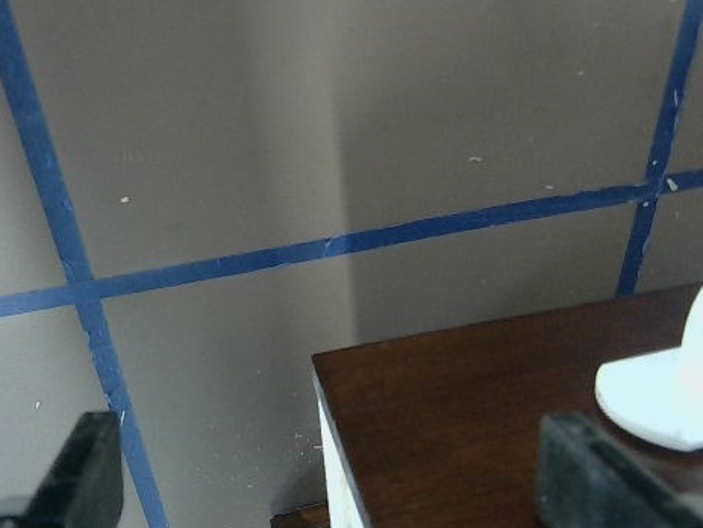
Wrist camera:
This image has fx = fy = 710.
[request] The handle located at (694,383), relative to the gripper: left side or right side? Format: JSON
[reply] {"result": "right"}
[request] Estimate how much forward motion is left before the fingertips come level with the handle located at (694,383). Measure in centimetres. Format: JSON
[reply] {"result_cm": 1.7}
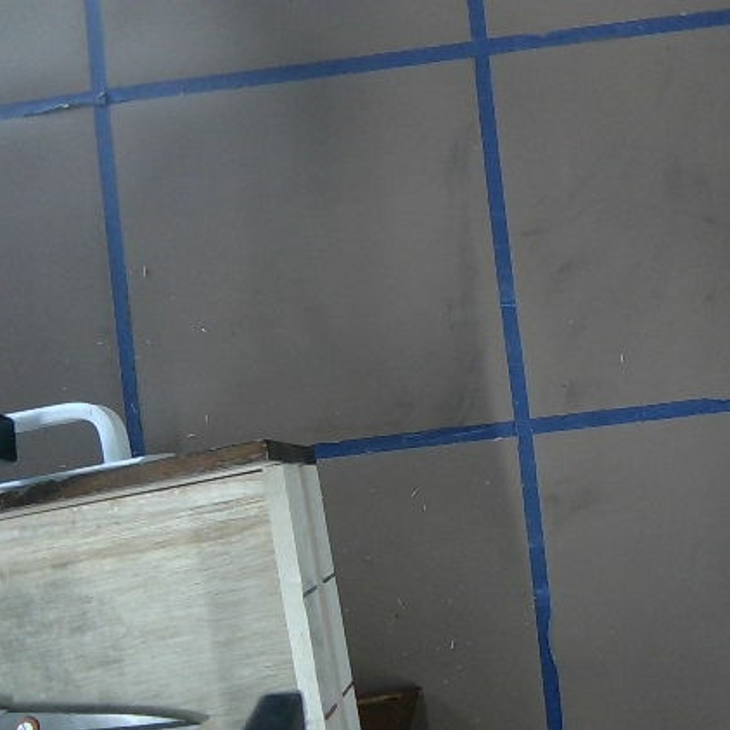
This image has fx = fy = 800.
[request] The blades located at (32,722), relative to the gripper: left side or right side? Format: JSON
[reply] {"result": "left"}
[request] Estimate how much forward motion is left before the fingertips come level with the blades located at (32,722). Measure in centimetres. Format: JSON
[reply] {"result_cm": 19.7}
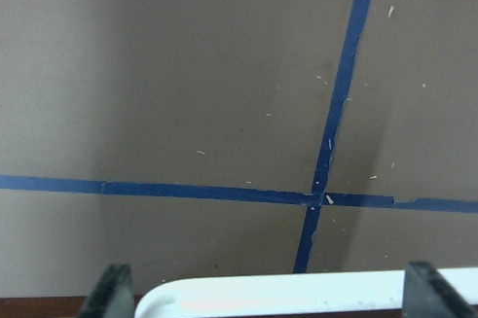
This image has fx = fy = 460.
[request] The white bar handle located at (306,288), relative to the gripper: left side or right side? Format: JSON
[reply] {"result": "right"}
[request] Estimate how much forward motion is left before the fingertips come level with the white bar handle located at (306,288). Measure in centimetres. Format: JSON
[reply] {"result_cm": 0.7}
